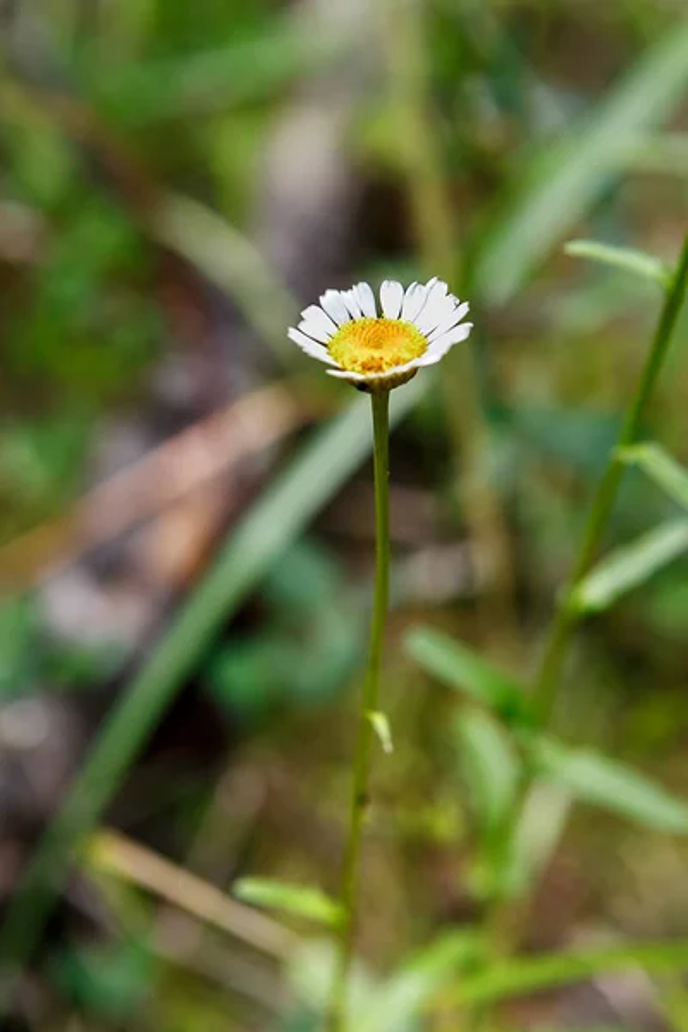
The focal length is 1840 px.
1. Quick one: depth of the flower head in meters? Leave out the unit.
0.171
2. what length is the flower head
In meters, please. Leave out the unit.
0.016
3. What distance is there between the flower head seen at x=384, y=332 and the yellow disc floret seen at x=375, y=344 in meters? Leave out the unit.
0.002
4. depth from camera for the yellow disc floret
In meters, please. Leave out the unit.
0.170
